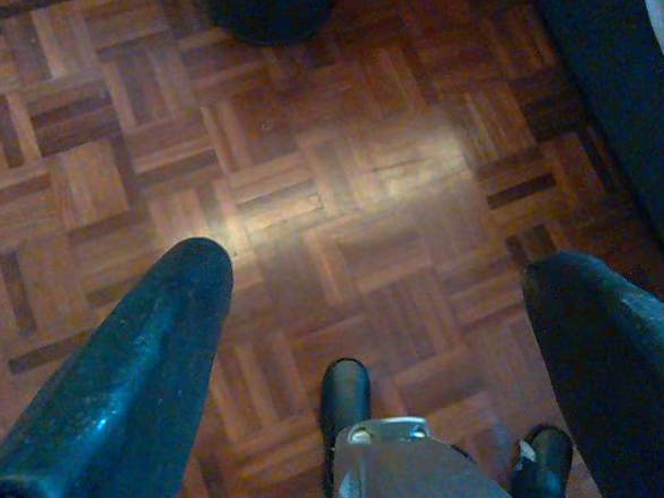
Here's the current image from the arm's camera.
1. From the camera, how far is the parquet floor @ (355, 188)? Use metres. Answer in a sentence.
From the lens, the parquet floor @ (355, 188) is about 0.689 m away.
2. From the camera, how far is the surface at (332, 295)? Use metres. Answer in a sentence.
From the lens, the surface at (332, 295) is about 0.662 m away.
3. From the camera, how far is the surface at (649, 358)? Use metres. Answer in a sentence.
From the lens, the surface at (649, 358) is about 0.063 m away.
